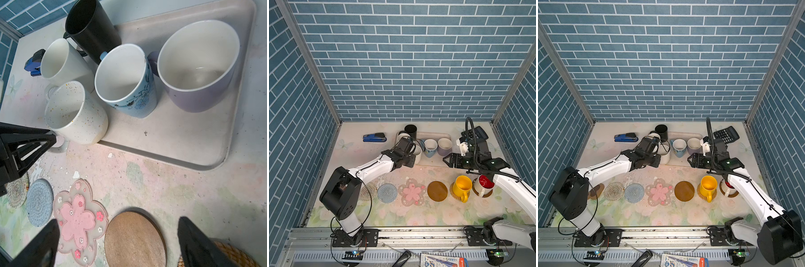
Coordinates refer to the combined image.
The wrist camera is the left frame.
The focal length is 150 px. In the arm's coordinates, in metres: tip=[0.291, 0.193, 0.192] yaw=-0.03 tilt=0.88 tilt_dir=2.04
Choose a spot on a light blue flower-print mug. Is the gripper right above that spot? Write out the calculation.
Light blue flower-print mug: at (128, 80)
Spot straight below the gripper: (171, 200)
Gap right in the picture: about -0.045 m
Gap up in the picture: about 0.193 m
Picture right, in the arm's axes = (cos(yaw), sin(yaw)) = (cos(-0.03), sin(-0.03)) = (1.000, -0.030)
Picture up, in the arm's axes = (-sin(yaw), cos(yaw)) = (0.030, 1.000)
Move = gap right * picture right + gap up * picture up = -0.045 * (1.000, -0.030) + 0.193 * (0.030, 1.000) = (-0.039, 0.194) m
New position = tip + move = (0.291, 0.193) + (-0.039, 0.194) = (0.252, 0.387) m
Length of the move = sqrt((-0.039)^2 + 0.194^2) = 0.198 m
Lined up (within 0.02 m)? 0.198 >= 0.02, so no
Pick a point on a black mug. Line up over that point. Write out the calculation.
Black mug: at (91, 25)
Spot straight below the gripper: (171, 200)
Gap right in the picture: about -0.093 m
Gap up in the picture: about 0.290 m
Picture right, in the arm's axes = (cos(yaw), sin(yaw)) = (cos(-0.03), sin(-0.03)) = (1.000, -0.030)
Picture up, in the arm's axes = (-sin(yaw), cos(yaw)) = (0.030, 1.000)
Move = gap right * picture right + gap up * picture up = -0.093 * (1.000, -0.030) + 0.290 * (0.030, 1.000) = (-0.084, 0.293) m
New position = tip + move = (0.291, 0.193) + (-0.084, 0.293) = (0.207, 0.486) m
Length of the move = sqrt((-0.084)^2 + 0.293^2) = 0.305 m
Lined up to begin with (within 0.02 m)? 0.305 >= 0.02, so no
